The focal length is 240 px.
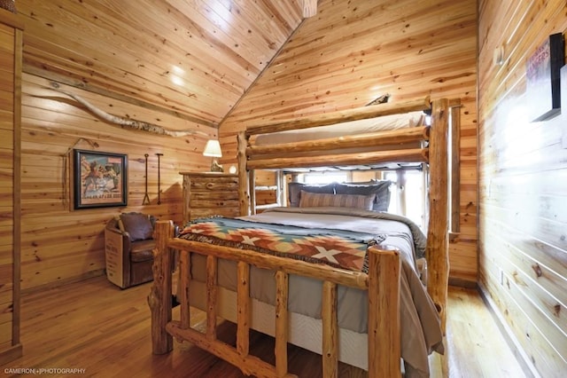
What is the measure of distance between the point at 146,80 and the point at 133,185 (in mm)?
1440

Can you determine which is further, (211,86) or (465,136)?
(211,86)

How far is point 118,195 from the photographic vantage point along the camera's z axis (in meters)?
3.19

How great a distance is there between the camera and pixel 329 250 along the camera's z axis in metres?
1.10

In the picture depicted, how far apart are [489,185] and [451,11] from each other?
2.06 metres

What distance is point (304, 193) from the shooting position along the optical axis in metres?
2.88

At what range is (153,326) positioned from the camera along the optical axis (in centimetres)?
161

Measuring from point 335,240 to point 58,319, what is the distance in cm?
245

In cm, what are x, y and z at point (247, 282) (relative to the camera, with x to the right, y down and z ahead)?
(-19, 50, 130)

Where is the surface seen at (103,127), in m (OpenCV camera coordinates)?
(-2.28, -0.78, 3.05)

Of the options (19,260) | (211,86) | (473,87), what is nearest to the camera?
(19,260)

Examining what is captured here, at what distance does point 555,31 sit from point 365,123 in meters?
1.08

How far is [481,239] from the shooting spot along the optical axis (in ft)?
8.39

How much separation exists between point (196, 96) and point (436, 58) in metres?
3.34

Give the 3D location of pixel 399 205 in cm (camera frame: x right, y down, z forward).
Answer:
(147, 21, 306)

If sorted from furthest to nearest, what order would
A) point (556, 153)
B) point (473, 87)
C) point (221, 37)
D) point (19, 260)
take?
point (221, 37) → point (473, 87) → point (19, 260) → point (556, 153)

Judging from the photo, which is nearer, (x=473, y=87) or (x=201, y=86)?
(x=473, y=87)

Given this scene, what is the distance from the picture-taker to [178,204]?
4.00 meters

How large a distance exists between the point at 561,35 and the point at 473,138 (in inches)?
70.4

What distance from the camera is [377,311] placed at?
36.4 inches

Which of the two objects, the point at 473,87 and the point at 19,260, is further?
the point at 473,87

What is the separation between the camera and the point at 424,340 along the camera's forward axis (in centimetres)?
99

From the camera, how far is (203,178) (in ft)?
10.6
